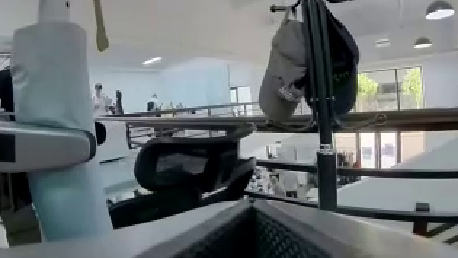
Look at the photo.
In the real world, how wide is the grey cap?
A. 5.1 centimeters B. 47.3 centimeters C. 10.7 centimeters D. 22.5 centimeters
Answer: C.
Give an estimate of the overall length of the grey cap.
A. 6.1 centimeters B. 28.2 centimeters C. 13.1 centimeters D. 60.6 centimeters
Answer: B.
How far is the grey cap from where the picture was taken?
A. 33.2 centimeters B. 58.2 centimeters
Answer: B.
